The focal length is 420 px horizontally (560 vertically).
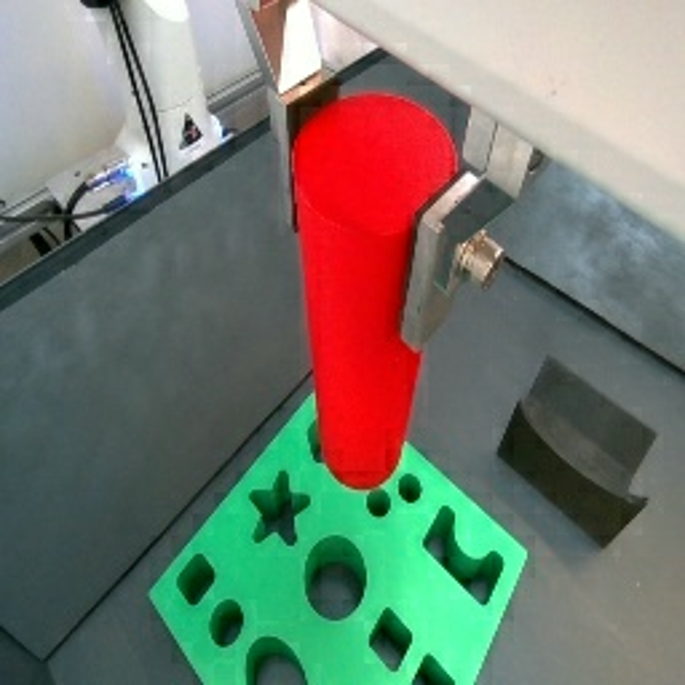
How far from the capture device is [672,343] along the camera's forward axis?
512 mm

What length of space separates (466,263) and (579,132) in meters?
0.04

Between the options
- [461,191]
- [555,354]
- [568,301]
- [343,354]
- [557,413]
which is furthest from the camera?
[568,301]

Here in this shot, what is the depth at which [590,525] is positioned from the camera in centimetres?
41.1

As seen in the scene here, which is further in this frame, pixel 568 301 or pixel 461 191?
pixel 568 301

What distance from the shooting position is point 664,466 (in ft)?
1.48

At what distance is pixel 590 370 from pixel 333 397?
1.550ft

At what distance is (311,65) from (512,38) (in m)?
0.08

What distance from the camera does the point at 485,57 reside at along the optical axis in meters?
0.07

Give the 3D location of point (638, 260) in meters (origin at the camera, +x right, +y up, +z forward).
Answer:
(0.390, 0.082, 0.532)

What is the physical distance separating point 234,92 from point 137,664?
2.701 ft

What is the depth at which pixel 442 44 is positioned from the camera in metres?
0.07

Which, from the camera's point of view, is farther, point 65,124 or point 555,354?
point 65,124

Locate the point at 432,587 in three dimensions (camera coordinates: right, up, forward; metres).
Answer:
(0.081, -0.151, 0.347)

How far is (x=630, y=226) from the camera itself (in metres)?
0.54

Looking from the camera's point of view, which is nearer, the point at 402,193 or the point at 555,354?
the point at 402,193

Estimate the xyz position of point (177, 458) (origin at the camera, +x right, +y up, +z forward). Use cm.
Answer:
(-16.0, -8.7, 42.8)

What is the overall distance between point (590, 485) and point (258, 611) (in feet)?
1.02

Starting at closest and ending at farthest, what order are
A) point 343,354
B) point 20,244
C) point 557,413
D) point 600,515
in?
point 343,354 < point 600,515 < point 557,413 < point 20,244

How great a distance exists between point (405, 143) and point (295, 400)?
39.2 centimetres

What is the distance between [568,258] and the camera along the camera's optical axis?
0.57 metres

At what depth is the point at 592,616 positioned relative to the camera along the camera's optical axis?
1.246ft

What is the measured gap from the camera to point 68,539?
374mm
